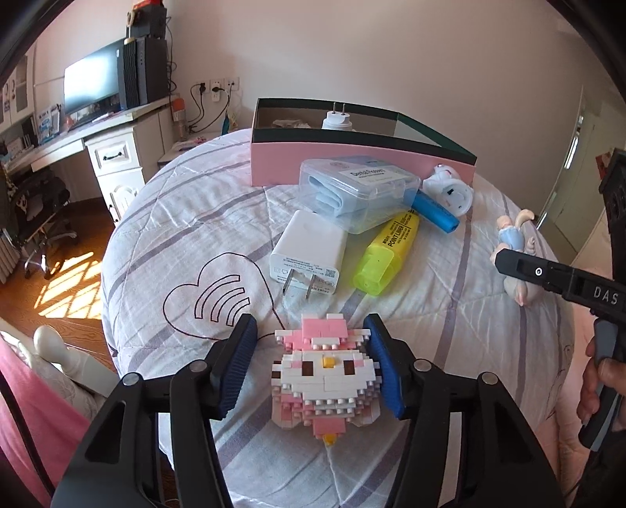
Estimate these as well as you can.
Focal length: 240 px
If you convert top-origin pixel y to y-up coordinates using y' = height - y, which has the smaller y', the yellow marker at (387,250) or the white plug? The yellow marker
To swap the blue marker at (434,211) and the white plug, which way should someone at the camera slide the white plug, left or right? Right
If the photo were rotated 90 degrees clockwise, which would be further right: the blue marker at (434,211) or the white plug? The white plug
If this photo were mirrored left to right, would the blue marker at (434,211) end up on the left half? Yes
